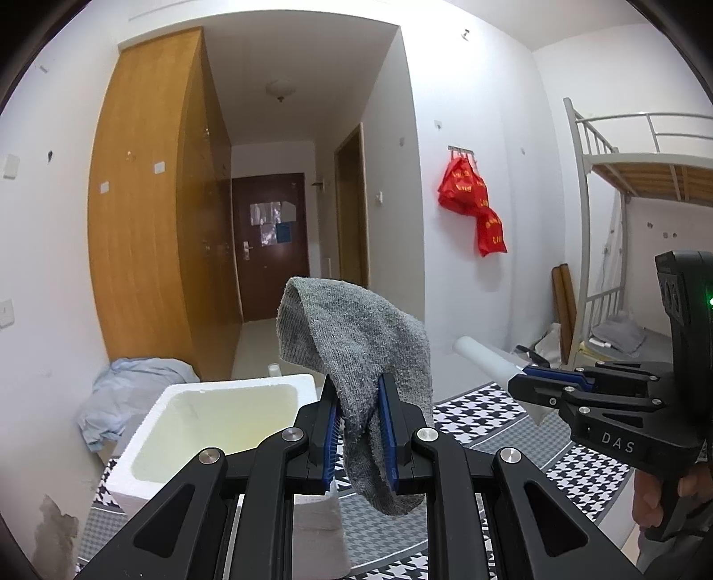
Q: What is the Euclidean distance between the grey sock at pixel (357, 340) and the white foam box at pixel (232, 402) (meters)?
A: About 0.22 m.
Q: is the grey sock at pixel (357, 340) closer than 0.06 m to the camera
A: No.
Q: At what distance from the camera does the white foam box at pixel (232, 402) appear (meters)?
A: About 0.27 m.
